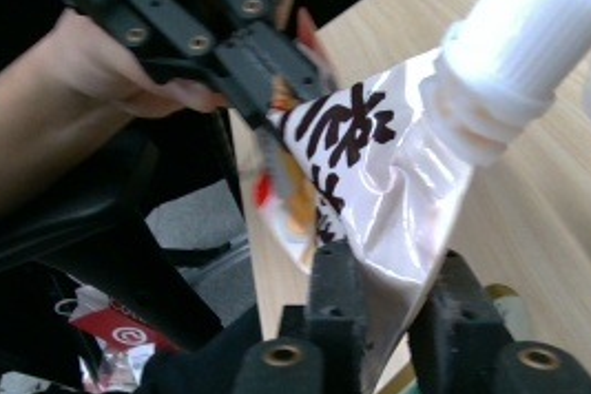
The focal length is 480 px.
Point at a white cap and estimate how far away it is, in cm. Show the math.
Location: (536, 21)
Edge pixels: (475, 9), (563, 76)
Size in the image = sqrt((563 - 475)^2 + (76 - 9)^2) = 111 px
Real size ≈ 1.7 cm
Distance from the camera = focal length * real size / size in the image = 480 * 1.7 / 111 = 7.4 cm
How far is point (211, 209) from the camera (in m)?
1.517
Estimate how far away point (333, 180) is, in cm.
10.4
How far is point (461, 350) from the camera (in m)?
0.074
